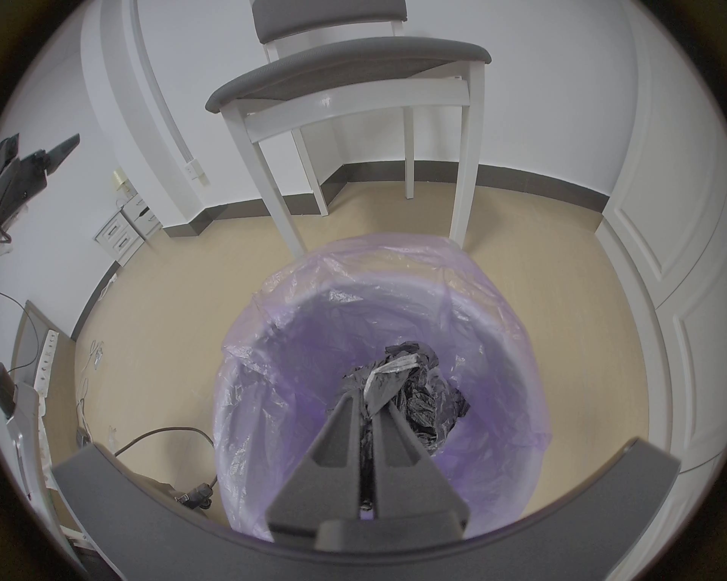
Which is closer: point x=223, y=191, point x=245, y=418?
point x=245, y=418

Work out which of point x=239, y=223 and point x=390, y=227 is closer to the camera.
point x=390, y=227

How far is point x=245, y=418 away from point x=226, y=235 in m? Round it.
roughly 0.95 m

Please tell me the depth of point x=465, y=240 as seen from the camera. Answer in m. Round it.
roughly 0.51 m

How far apart, point to point, are point x=390, y=227 and point x=465, y=240 in m? Round it.
roughly 0.23 m

Is it point x=226, y=235 or point x=368, y=278 that's closer to the camera?
point x=368, y=278

